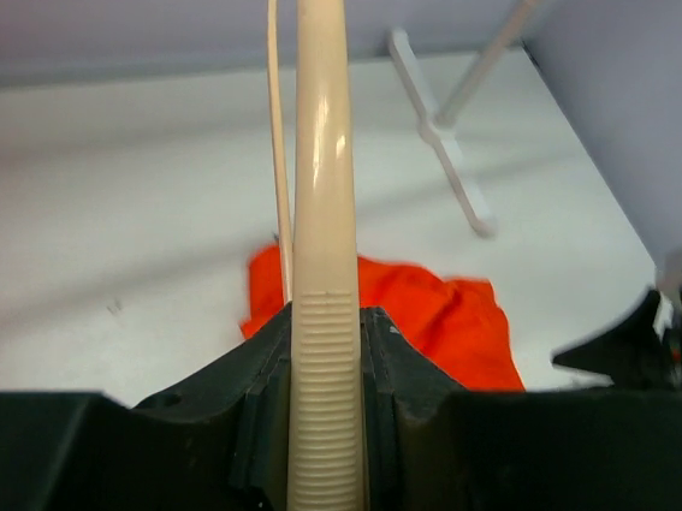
What is the distance between the camera and the spot at pixel <239, 162> (cm)?

Around 60.9 centimeters.

Quick one: depth of the spot at pixel <268, 417> (cm)?

The camera is 7.4 centimeters from the spot at pixel <268, 417>.

Estimate depth: the spot at pixel <164, 17>. I need it in cm.

Close to 57.9 centimeters.

